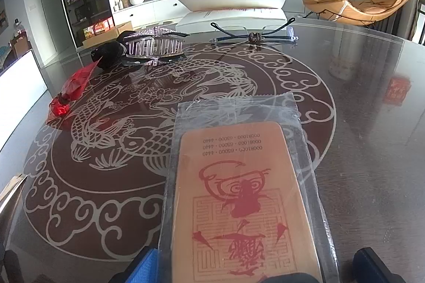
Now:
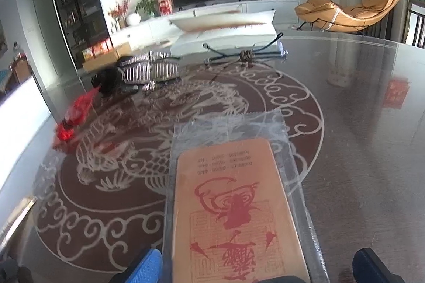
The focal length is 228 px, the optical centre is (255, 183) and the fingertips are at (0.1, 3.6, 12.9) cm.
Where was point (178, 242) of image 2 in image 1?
[178, 230]
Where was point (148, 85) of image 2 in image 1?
[151, 61]
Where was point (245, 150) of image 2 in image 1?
[255, 133]
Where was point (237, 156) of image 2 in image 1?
[246, 138]
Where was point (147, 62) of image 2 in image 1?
[151, 37]
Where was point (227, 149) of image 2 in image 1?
[235, 131]
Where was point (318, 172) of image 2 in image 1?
[330, 162]
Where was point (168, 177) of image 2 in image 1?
[169, 158]
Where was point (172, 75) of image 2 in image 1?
[177, 52]
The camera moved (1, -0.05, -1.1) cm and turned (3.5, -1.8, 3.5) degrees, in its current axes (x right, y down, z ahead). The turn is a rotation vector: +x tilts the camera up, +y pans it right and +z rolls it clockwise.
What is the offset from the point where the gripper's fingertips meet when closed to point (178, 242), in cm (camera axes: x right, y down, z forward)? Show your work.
Match in image 1: (178, 230)
Lens distortion: too large to triangulate
Estimated depth ≈ 10.4 cm
Right of the camera ≈ -3.8 cm
Down from the camera ≈ 2.9 cm
Offset = (right, down, depth) − fingertips = (-3.8, 2.9, 10.4) − (0.1, 3.6, 12.9) = (-3.9, -0.7, -2.5) cm
Is that point where the fingertips would close? maybe
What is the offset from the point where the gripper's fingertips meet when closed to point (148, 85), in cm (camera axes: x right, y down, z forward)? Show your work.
Match in image 1: (151, 61)
Lens distortion: too large to triangulate
Estimated depth ≈ 26.3 cm
Right of the camera ≈ -14.4 cm
Down from the camera ≈ -13.3 cm
Offset = (right, down, depth) − fingertips = (-14.4, -13.3, 26.3) − (0.1, 3.6, 12.9) = (-14.5, -16.9, 13.4) cm
Is that point where the fingertips would close? no
